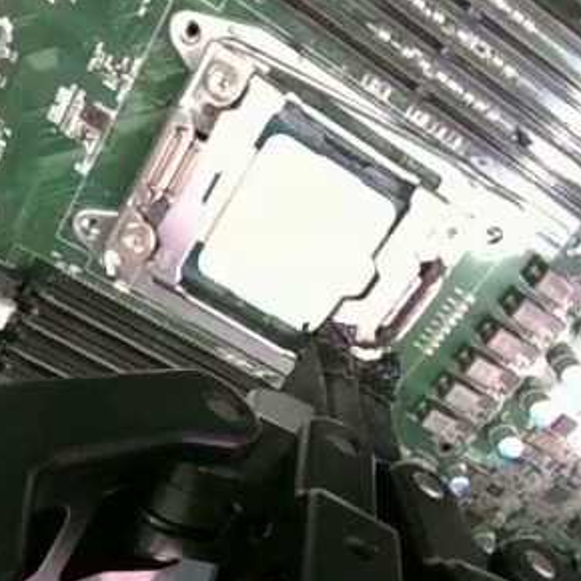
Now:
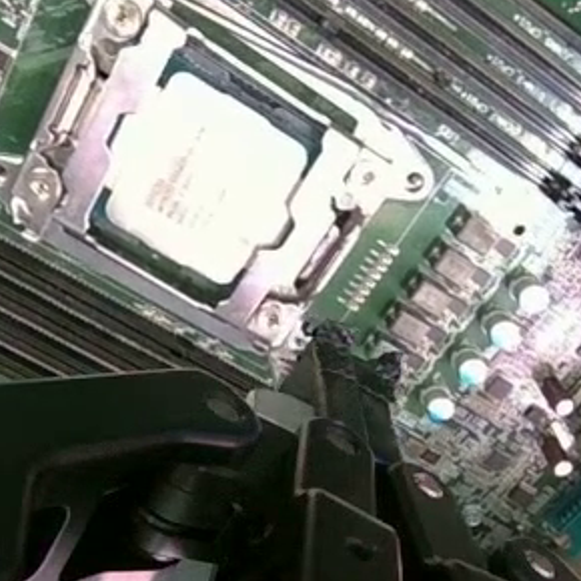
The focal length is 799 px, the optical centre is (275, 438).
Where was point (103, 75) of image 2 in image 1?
[201, 136]
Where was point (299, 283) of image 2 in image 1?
[380, 330]
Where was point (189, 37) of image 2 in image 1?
[287, 101]
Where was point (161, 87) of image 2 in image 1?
[258, 147]
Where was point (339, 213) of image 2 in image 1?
[422, 265]
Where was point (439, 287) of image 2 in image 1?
[513, 333]
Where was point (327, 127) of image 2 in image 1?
[416, 185]
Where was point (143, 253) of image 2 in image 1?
[230, 302]
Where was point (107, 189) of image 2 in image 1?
[199, 243]
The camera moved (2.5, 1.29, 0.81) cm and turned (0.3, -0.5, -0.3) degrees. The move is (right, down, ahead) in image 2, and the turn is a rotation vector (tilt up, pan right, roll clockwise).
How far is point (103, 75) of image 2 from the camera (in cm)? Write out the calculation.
In image 1: (201, 136)
Lens distortion: small
Without the rotation = (201, 136) rotated by (-0.3, 0.5, 0.3) degrees = (210, 141)
Disparity in x = 210 − 103 = 107 px
Pixels from centre = 210 − 275 = -65 px
Depth = (focal length × move right − pixels from centre × move ahead) ÷ disparity = (799 × 2.5 − (-65) × 0.81) ÷ 107 = (1997.5 − (-52.65)) ÷ 107 = 2050.15 ÷ 107 = 19.2 cm
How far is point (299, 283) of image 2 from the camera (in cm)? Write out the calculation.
In image 1: (380, 330)
Lens distortion: small
Without the rotation = (380, 330) rotated by (-0.3, 0.5, 0.3) degrees = (388, 335)
Disparity in x = 388 − 299 = 89 px
Pixels from centre = 388 − 275 = 113 px
Depth = (focal length × move right − pixels from centre × move ahead) ÷ disparity = (799 × 2.5 − 113 × 0.81) ÷ 89 = (1997.5 − 91.53) ÷ 89 = 1905.97 ÷ 89 = 21.4 cm
